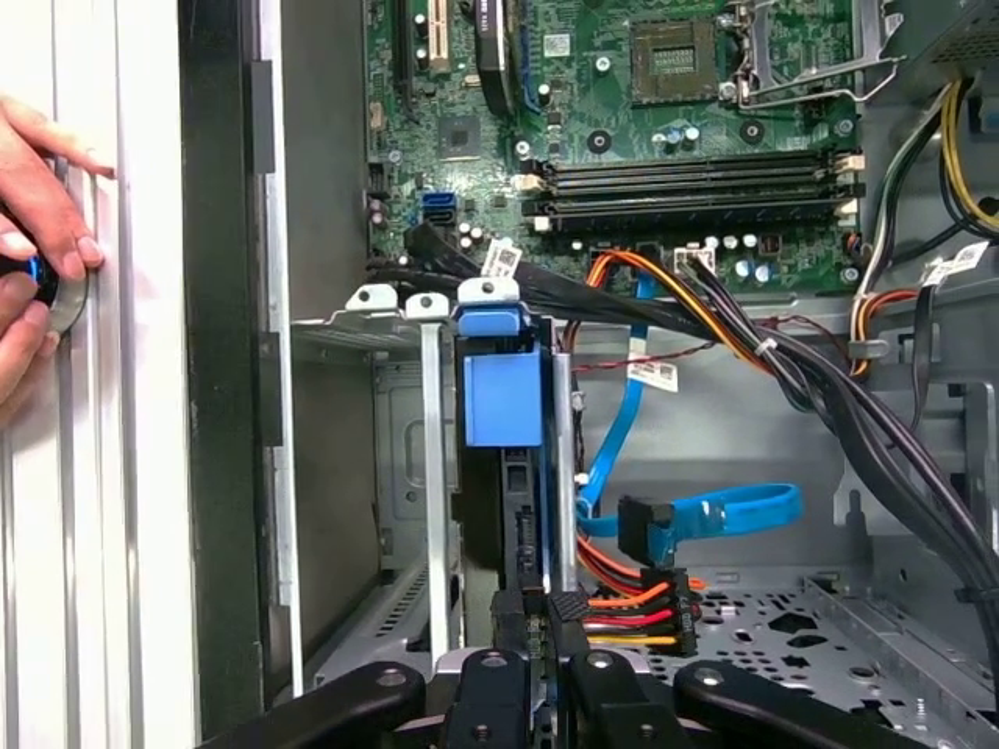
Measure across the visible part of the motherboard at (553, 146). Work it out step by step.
Actual size ≈ 24.4 cm
Edges: (369, 146), (857, 146)
Apparent size = 857 − 369 = 488 px
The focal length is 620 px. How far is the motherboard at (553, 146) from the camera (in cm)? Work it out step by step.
Depth = focal length × actual size ÷ apparent size = 620 × 24.4 ÷ 488 = 31.0 cm
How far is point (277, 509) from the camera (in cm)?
17.3
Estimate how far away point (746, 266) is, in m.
0.299
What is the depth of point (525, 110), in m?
0.315
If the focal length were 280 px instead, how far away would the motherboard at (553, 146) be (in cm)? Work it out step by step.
Depth = focal length × actual size ÷ apparent size = 280 × 24.4 ÷ 488 = 14.0 cm
